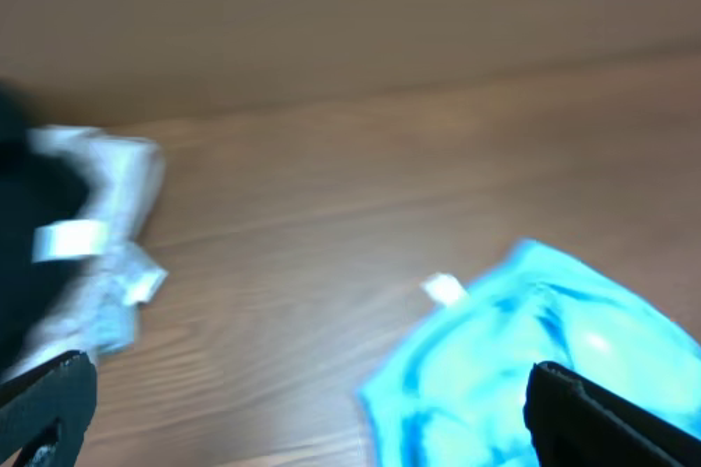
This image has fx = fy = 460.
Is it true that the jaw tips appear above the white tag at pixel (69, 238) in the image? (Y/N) N.
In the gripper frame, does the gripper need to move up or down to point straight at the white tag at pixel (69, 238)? Down.
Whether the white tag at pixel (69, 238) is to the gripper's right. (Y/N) N.
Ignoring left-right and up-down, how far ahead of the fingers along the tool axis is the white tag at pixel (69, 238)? 8.8 inches.
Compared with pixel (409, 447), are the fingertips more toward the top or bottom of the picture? Top.
